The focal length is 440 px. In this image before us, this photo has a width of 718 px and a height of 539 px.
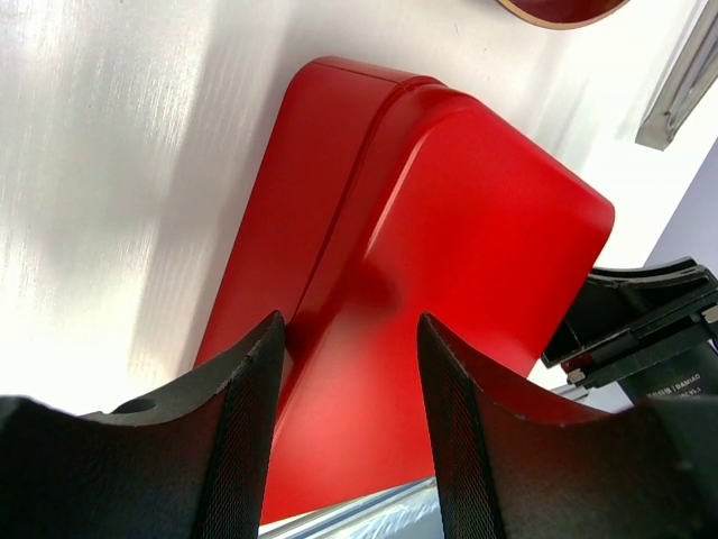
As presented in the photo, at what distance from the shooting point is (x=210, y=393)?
0.274 ft

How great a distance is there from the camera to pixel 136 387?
0.601ft

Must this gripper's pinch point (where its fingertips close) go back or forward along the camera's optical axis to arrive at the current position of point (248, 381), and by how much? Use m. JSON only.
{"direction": "back", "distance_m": 0.053}

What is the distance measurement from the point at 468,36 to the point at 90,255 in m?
0.193

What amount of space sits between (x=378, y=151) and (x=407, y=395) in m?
0.102

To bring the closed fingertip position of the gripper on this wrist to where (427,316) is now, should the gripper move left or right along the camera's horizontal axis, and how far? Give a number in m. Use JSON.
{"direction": "right", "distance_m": 0.026}

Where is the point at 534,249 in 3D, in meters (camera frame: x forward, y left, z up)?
(0.194, -0.077, 0.010)

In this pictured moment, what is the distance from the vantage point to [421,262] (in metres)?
0.151

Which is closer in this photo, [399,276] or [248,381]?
[248,381]

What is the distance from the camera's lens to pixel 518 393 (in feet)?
0.273

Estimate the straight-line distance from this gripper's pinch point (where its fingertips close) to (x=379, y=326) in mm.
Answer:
11

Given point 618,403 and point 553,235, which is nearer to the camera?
point 553,235

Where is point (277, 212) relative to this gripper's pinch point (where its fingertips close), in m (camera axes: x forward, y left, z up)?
(0.014, 0.027, 0.040)

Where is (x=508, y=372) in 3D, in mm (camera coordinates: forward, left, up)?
(96, -32, -22)

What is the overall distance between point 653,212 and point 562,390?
274mm

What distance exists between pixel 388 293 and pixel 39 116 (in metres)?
0.116

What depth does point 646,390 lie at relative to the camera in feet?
0.860

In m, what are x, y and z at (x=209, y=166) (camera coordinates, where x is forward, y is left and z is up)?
(0.162, 0.056, 0.039)

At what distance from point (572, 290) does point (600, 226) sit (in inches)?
1.45

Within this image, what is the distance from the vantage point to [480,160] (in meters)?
0.146

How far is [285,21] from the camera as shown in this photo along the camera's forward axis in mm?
156

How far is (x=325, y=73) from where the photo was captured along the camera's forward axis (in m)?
0.156

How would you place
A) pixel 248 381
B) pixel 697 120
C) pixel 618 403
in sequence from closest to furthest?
pixel 248 381 < pixel 697 120 < pixel 618 403

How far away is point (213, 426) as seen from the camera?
73mm

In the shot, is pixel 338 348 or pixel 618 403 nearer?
pixel 338 348

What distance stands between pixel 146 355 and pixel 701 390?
29.3cm

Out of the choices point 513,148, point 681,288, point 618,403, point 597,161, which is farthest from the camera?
point 618,403
